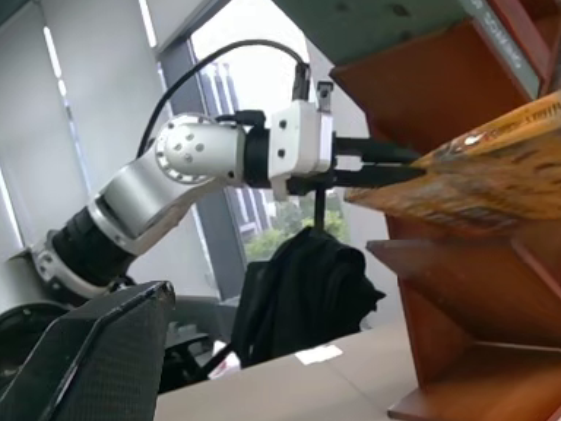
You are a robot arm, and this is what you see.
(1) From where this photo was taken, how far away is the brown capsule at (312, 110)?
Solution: I can't see the brown capsule here.
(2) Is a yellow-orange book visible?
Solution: Yes.
